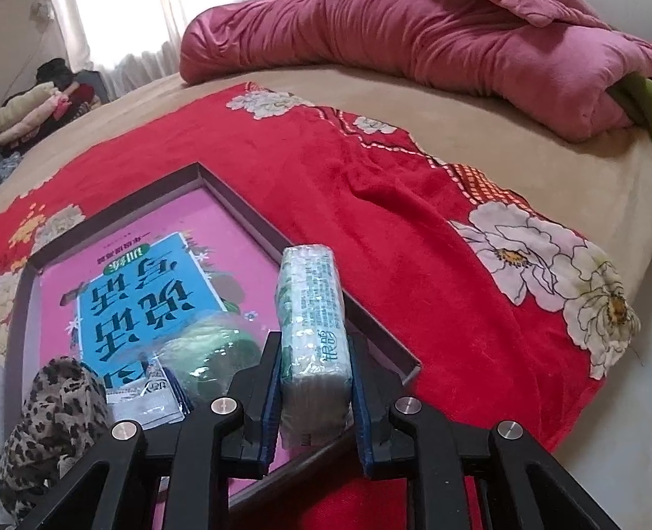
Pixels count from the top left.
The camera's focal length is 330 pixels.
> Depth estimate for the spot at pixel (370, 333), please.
Its depth is about 15.4 cm.
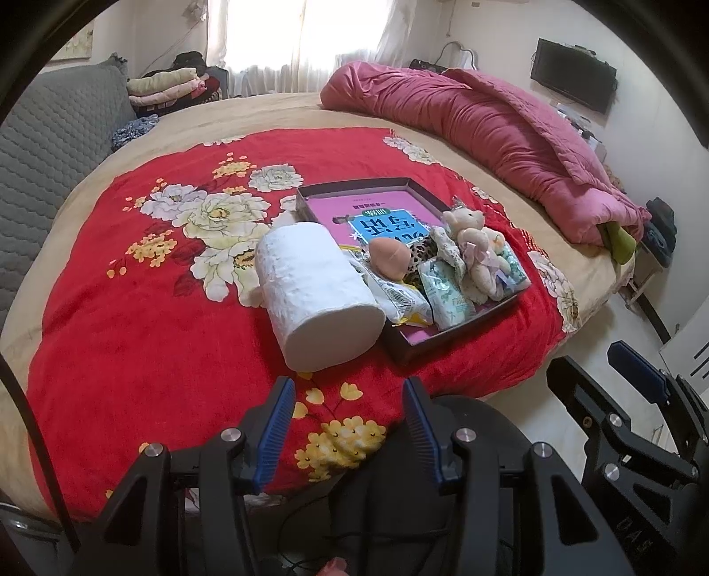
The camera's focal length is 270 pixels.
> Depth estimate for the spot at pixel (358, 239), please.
Its depth is about 36.7 cm.
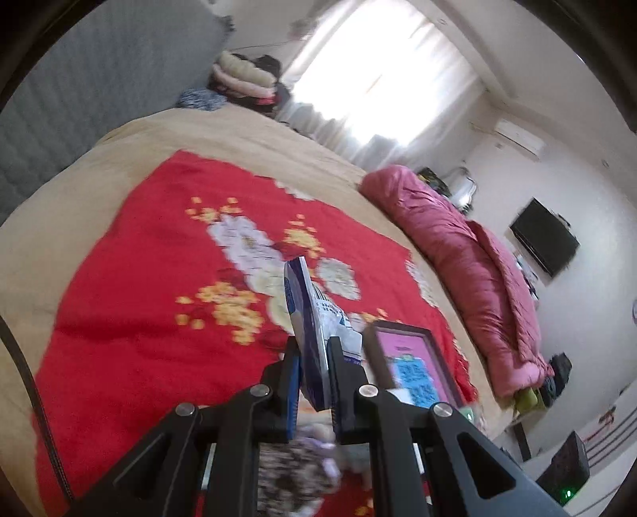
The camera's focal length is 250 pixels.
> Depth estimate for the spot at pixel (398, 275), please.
Its depth is about 73.0 cm.
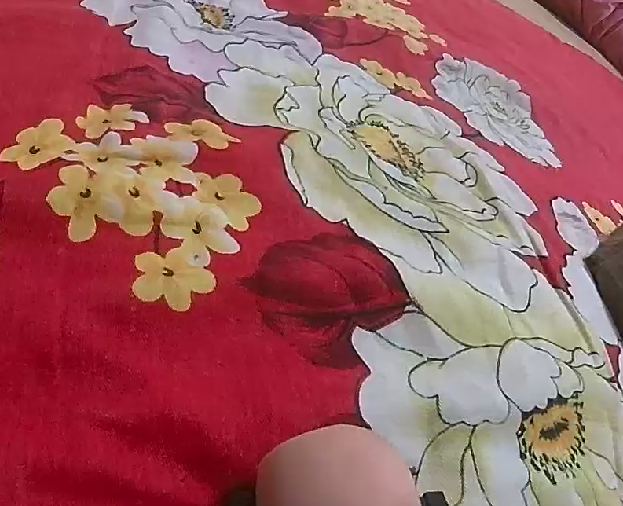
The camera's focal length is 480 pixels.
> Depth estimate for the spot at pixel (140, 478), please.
Its depth is about 10.0 cm.
